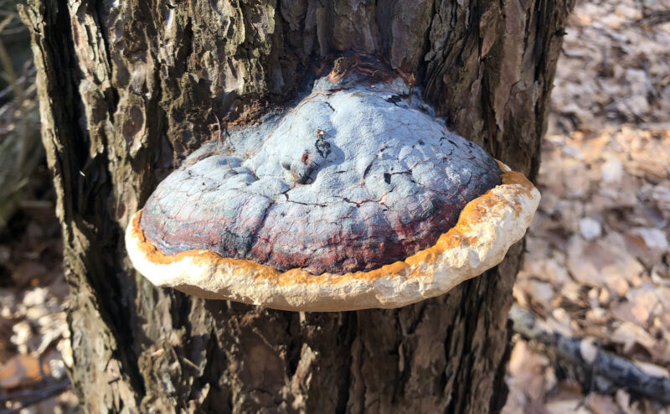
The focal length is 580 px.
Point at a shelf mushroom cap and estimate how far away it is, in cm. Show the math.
Location: (333, 208)
Endpoints: (126, 235), (531, 184)
Apparent span = √((531 − 126)² + (235 − 184)²) = 408 px
Physical span ≈ 19.5 cm
Depth = focal length × physical span / apparent span = 580 × 19.5 / 408 = 27.7 cm
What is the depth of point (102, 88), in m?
0.366
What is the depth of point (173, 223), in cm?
28.7
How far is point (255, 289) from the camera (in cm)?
25.4
